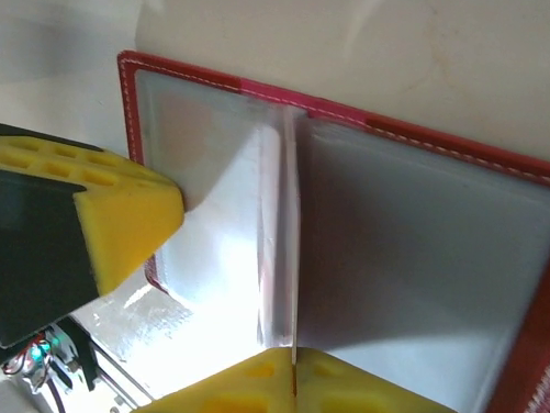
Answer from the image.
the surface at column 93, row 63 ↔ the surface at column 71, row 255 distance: 0.09 m
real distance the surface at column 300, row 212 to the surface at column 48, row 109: 0.17 m
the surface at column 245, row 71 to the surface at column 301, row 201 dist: 0.04 m
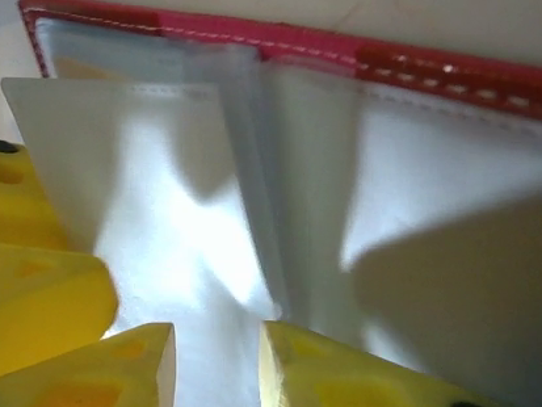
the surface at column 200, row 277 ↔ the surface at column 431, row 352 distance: 0.04 m
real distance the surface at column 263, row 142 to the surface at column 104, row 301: 0.05 m
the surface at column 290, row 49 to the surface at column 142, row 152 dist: 0.03 m
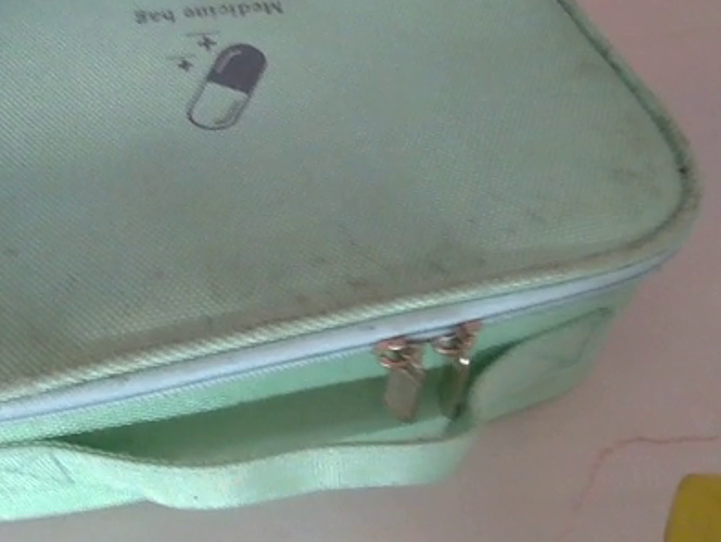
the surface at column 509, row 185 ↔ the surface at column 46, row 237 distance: 0.13 m
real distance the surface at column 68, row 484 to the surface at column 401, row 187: 0.13 m
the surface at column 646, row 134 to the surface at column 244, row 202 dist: 0.12 m
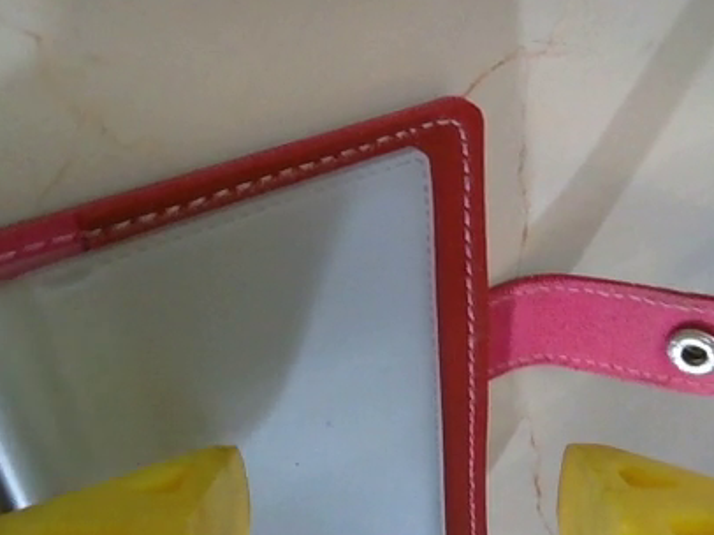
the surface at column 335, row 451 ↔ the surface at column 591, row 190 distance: 0.07 m
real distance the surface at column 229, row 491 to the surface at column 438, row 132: 0.06 m
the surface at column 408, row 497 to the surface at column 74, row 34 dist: 0.10 m
